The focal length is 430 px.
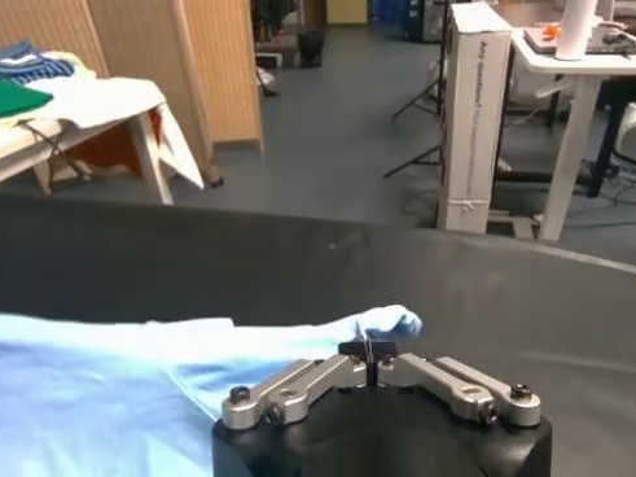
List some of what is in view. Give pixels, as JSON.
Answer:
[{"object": "shirt", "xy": [58, 389]}]

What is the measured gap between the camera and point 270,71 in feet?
15.174

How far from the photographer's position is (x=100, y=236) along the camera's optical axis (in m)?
0.477

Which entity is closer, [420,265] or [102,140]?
[420,265]

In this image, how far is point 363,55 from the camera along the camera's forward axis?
4963 millimetres

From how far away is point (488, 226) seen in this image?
1.876 meters

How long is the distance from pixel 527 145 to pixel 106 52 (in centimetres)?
238.3

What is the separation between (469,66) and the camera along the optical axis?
958 mm

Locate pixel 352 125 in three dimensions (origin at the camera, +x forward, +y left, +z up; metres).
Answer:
(3.054, -0.255, 0.809)

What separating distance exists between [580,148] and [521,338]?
1.087 meters

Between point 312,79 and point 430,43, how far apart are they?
6.954 feet

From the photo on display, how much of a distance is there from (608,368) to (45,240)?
541 mm

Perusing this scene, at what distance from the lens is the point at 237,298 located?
0.372 metres

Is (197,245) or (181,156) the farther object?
(181,156)

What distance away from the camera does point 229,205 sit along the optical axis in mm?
2200

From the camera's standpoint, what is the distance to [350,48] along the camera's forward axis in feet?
17.342

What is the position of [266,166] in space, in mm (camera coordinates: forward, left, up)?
(2562, 302, 425)

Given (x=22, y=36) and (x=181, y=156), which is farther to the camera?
(x=22, y=36)
